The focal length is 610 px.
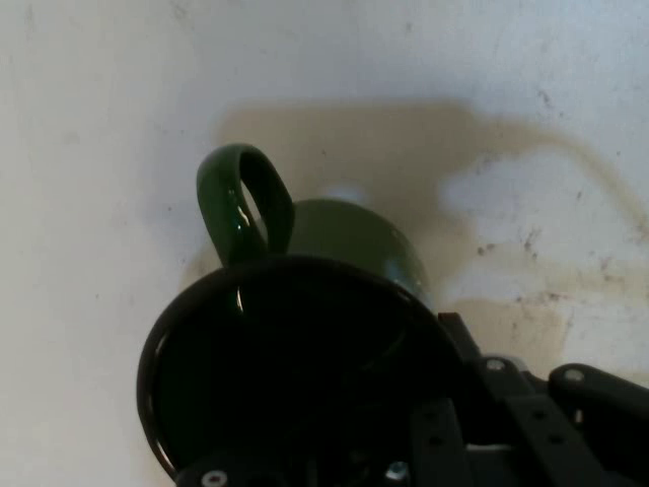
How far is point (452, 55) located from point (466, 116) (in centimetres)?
2.1

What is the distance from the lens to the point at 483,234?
225 mm

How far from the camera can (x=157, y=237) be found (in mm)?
247

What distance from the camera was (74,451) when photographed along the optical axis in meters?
0.284

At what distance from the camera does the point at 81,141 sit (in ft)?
0.792

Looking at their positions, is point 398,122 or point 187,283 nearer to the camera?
point 398,122

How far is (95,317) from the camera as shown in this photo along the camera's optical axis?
0.860 feet

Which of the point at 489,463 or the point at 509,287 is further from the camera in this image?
the point at 509,287

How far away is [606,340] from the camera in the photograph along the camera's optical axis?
228 mm

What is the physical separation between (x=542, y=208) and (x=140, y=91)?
0.503 feet

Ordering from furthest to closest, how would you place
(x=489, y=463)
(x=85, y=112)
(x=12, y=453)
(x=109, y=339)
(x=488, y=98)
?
(x=12, y=453) → (x=109, y=339) → (x=85, y=112) → (x=488, y=98) → (x=489, y=463)

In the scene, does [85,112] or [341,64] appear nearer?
[341,64]

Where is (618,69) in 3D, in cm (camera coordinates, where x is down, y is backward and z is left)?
(-5.7, -20.2, -9.6)

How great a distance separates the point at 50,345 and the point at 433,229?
0.173 metres

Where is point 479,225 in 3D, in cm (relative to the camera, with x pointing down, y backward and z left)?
(-0.7, -22.4, -5.6)

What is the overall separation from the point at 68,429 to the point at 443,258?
186mm

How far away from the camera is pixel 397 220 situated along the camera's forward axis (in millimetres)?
228

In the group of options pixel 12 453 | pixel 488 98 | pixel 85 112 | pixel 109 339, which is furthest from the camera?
pixel 12 453

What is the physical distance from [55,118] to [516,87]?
0.566 feet

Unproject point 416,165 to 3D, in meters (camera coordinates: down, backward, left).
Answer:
(-0.028, -0.222, -0.033)

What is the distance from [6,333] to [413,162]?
7.54 inches

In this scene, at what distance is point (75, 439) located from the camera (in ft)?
0.925

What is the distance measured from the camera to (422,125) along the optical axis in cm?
21.8
